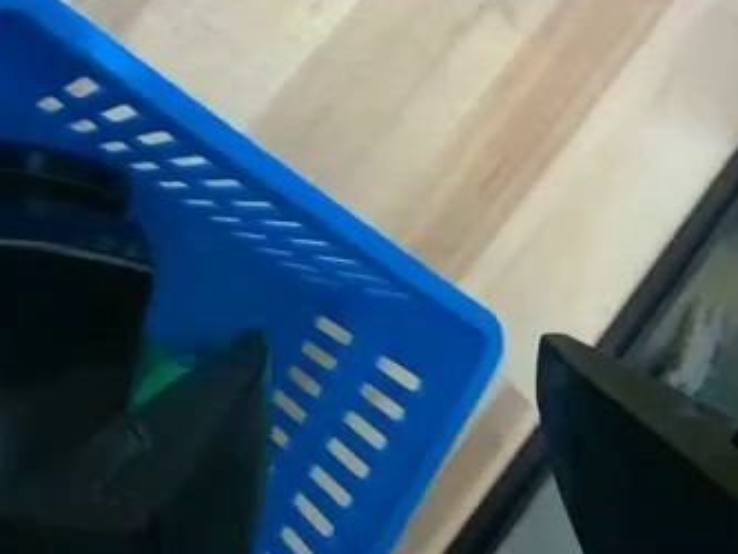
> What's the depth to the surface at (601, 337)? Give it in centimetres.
approximately 25.7 cm
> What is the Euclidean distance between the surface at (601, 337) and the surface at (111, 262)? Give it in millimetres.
approximately 190 mm
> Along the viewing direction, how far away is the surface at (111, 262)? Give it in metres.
approximately 0.113 m
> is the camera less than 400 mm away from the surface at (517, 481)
yes
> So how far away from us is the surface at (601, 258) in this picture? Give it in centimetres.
approximately 24.6 cm
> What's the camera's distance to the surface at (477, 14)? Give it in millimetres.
approximately 195 mm
